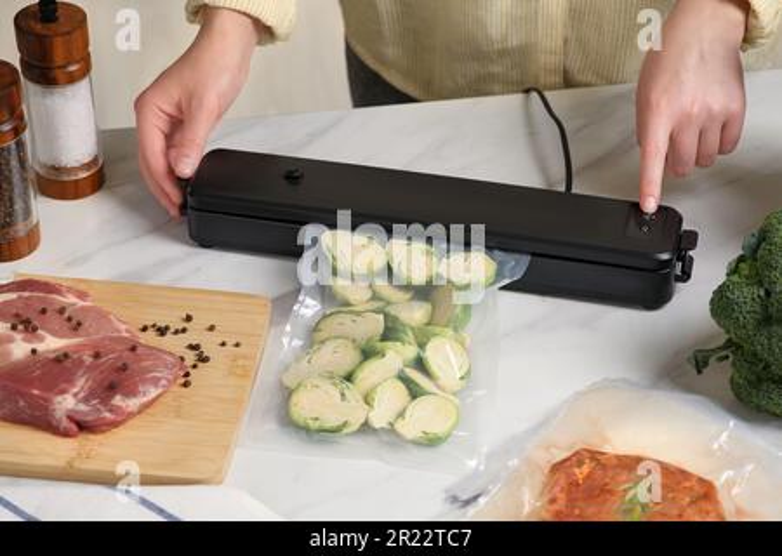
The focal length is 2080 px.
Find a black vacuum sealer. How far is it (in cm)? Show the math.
Location: (506, 212)
Opposite edges: (190, 185), (690, 258)
Size in pixels = sqrt((690 - 190)^2 + (258 - 185)^2) = 505 px
Real size ≈ 36.0 cm
Distance = focal length * real size / size in pixels = 2080 * 36.0 / 505 = 148.3 cm
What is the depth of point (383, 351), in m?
1.39
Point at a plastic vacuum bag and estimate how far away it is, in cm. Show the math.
Location: (369, 438)
Opposite edges: (247, 424), (497, 358)
Size in pixels = sqrt((497 - 247)^2 + (424 - 358)^2) = 259 px
Real size ≈ 17.1 cm
Distance = focal length * real size / size in pixels = 2080 * 17.1 / 259 = 137.3 cm
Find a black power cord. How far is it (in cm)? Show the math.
Location: (562, 136)
Opposite edges: (536, 87), (572, 191)
Size in pixels = sqrt((572 - 536)^2 + (191 - 87)^2) = 110 px
Real size ≈ 8.3 cm
Distance = focal length * real size / size in pixels = 2080 * 8.3 / 110 = 156.9 cm
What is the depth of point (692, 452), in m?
1.36
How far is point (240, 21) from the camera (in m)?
1.56
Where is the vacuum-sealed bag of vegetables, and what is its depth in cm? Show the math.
Location: (390, 351)
Opposite edges: (292, 449), (490, 251)
Size in pixels = sqrt((490 - 292)^2 + (449 - 251)^2) = 280 px
Real size ≈ 18.8 cm
Distance = focal length * real size / size in pixels = 2080 * 18.8 / 280 = 139.7 cm
